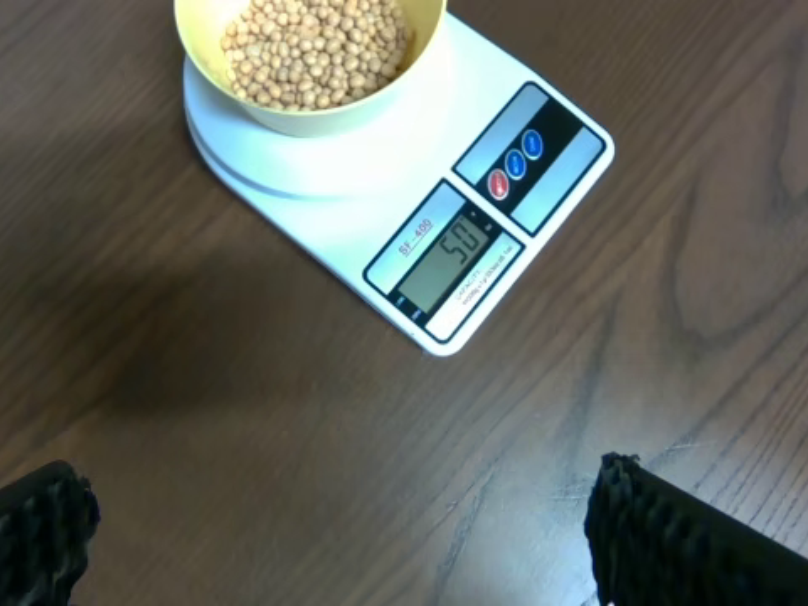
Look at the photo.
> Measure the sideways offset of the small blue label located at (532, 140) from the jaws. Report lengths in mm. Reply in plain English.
Laterally, the small blue label located at (532, 140) lies away from the gripper tips by 100 millimeters right.
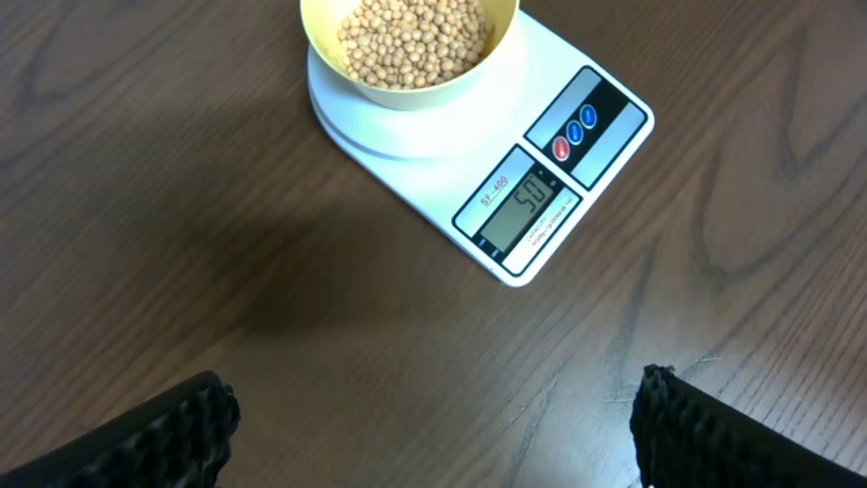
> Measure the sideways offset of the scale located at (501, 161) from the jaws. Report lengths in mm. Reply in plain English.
Laterally, the scale located at (501, 161) lies away from the gripper tips by 42 millimeters right.
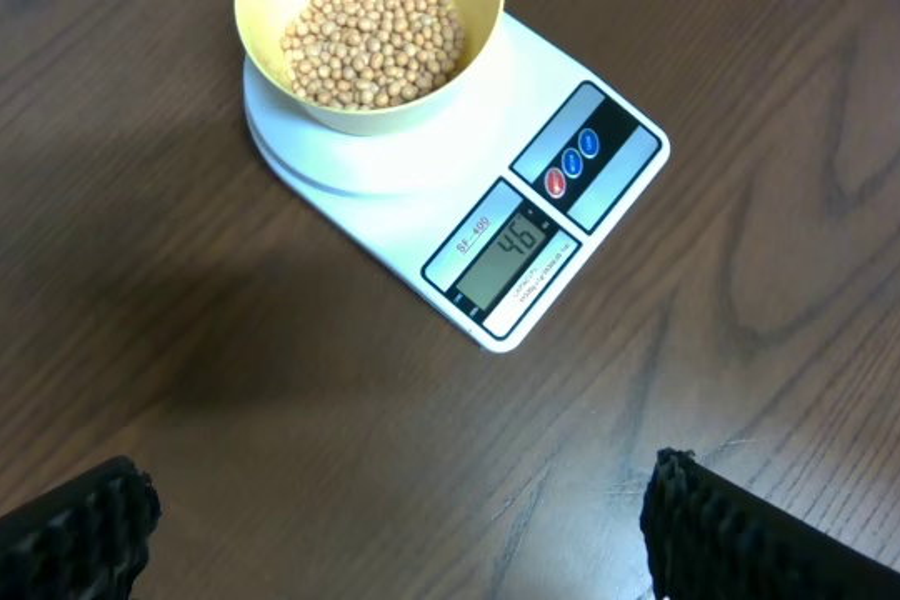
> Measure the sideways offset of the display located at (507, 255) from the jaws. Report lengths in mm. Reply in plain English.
Laterally, the display located at (507, 255) lies away from the gripper tips by 55 millimeters right.
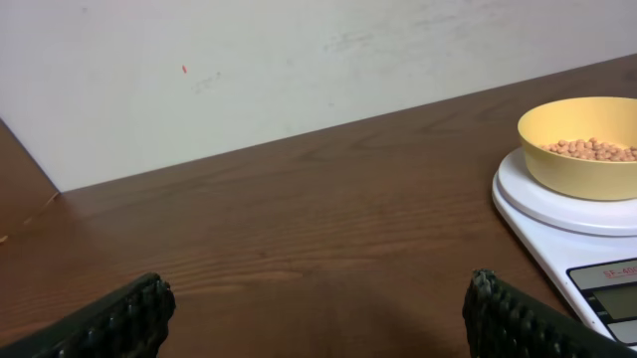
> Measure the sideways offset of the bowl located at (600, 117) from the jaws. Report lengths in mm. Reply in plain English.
Laterally, the bowl located at (600, 117) lies away from the gripper tips by 268 millimeters right.
